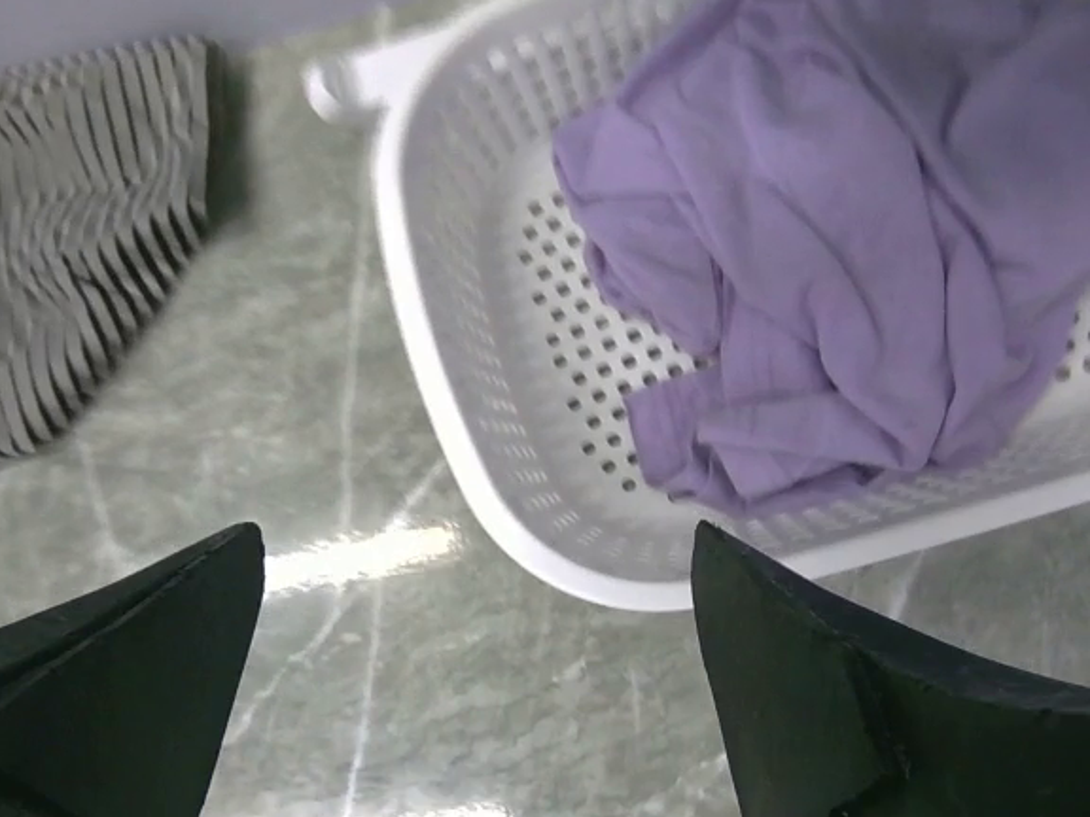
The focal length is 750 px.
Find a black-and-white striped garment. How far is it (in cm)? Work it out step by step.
Location: (31, 284)
Endpoints: (45, 65), (45, 441)
Span in the image = 441 - 65 = 376 px
Real span ≈ 19.3 cm
Depth = focal length × real span / span in the image = 750 × 19.3 / 376 = 38.5 cm
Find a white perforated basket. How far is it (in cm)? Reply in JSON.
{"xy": [447, 341], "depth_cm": 28.5}
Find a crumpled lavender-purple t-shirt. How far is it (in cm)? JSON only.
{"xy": [826, 284], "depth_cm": 27.8}
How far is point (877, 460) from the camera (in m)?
0.275
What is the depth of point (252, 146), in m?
0.389
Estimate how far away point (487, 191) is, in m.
0.344
